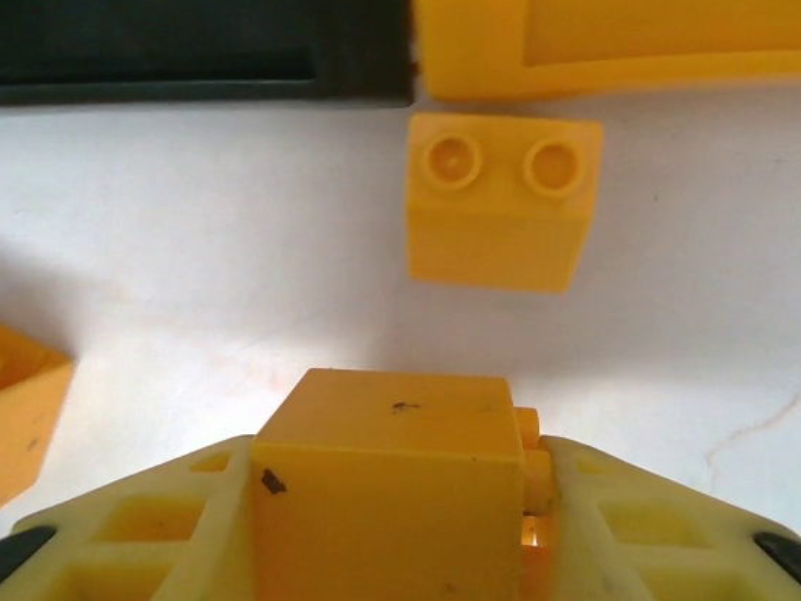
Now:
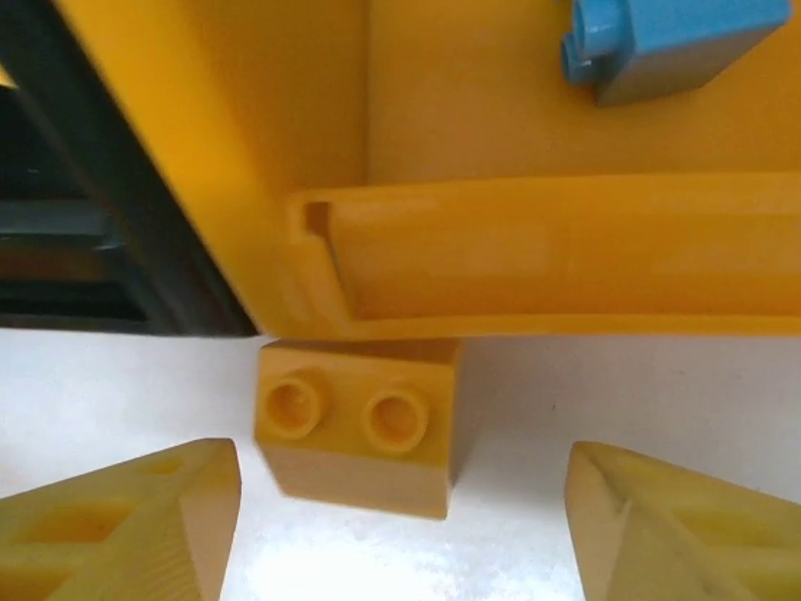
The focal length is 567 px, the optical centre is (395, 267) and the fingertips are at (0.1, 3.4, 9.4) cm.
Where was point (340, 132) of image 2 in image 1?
out of view
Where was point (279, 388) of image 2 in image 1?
[442, 142]
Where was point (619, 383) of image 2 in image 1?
[715, 173]
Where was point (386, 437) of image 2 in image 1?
[543, 184]
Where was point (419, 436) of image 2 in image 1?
[579, 181]
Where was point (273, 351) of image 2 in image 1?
[427, 116]
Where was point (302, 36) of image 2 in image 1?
out of view
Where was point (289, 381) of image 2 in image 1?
[453, 135]
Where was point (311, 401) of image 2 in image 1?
[473, 153]
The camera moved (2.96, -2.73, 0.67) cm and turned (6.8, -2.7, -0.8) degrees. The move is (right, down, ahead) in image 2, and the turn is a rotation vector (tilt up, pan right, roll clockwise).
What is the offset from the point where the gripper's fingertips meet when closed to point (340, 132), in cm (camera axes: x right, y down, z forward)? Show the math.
Same point in image 1: out of view, so can't triangulate
Depth ≈ 9.2 cm
Right of the camera = (x - centre x) * depth / focal length = (340 - 395) * 9.2 / 567 = -0.9 cm
Down from the camera = (y - centre y) * depth / focal length = (132 - 267) * 9.2 / 567 = -2.2 cm
Offset = (right, down, depth) - fingertips = (-0.9, -2.2, 9.2) - (0.1, 3.4, 9.4) = (-1.0, -5.6, -0.2) cm
Between the fingers? no
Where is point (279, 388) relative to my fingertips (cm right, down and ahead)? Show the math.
Same point in image 1: (442, 142)
Lens distortion: small
Corrected for the turn = (442, 142) rotated by (-6.8, 2.7, 0.8) degrees = (469, 211)
Shift in x = 469 - 279 = 190 px
Pixels from centre = 469 - 395 = 74 px
Depth = (focal length * move right - pixels from centre * move ahead) / shift = (567 * 2.96 - 74 * 0.67) / 190 = (1678.32 - 49.58) / 190 = 1628.74 / 190 = 8.6 cm
Right of the camera = (x - centre x) * depth / focal length = (279 - 395) * 8.6 / 567 = -1.8 cm
Down from the camera = (y - centre y) * depth / focal length = (388 - 267) * 8.6 / 567 = 1.8 cm
Offset = (right, down, depth) - fingertips = (-1.8, 1.8, 8.6) - (0.1, 3.4, 9.4) = (-1.9, -1.6, -0.8) cm
Between the fingers? maybe
